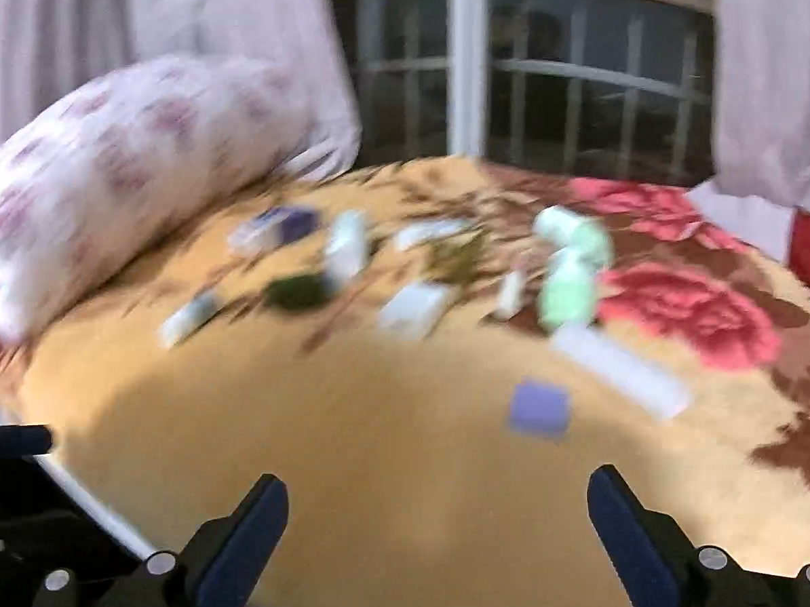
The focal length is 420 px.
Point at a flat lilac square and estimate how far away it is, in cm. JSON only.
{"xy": [540, 409], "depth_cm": 21.5}
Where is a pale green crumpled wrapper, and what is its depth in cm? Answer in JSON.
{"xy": [570, 275], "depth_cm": 32.7}
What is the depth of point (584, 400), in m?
0.244
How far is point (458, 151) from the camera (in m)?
0.663
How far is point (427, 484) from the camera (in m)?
0.187
